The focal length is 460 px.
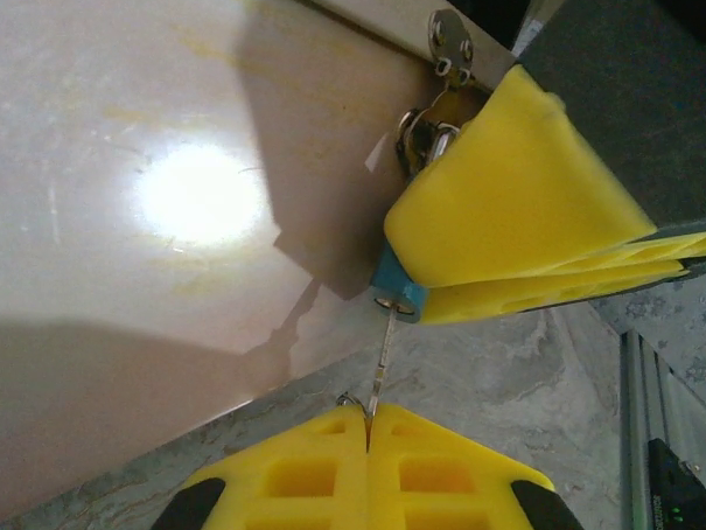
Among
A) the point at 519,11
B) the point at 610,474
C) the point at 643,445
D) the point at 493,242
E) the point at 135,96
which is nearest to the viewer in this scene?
the point at 135,96

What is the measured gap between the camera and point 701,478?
462 mm

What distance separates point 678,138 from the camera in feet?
0.23

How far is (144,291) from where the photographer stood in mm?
65

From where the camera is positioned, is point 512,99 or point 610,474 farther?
point 610,474

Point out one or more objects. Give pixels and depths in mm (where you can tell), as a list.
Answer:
- marble tabletop [508, 376]: 362 mm
- pink box [156, 190]: 62 mm
- thin key [385, 349]
- tiny teal padlock [393, 287]: 86 mm

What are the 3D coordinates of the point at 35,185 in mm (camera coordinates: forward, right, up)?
(52, -36, 9)

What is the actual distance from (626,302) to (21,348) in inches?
27.51

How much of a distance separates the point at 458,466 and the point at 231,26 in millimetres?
72

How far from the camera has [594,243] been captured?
0.232 ft

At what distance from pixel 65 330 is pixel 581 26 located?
0.09 metres

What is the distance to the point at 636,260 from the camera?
8.6cm

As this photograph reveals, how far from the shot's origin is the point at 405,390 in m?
0.28

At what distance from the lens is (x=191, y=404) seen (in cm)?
7.9

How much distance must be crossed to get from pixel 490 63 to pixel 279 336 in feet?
0.27

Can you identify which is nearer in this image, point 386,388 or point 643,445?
point 386,388

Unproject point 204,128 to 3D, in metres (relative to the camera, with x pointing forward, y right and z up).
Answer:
(0.064, -0.021, 0.019)

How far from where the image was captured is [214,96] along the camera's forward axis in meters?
0.06
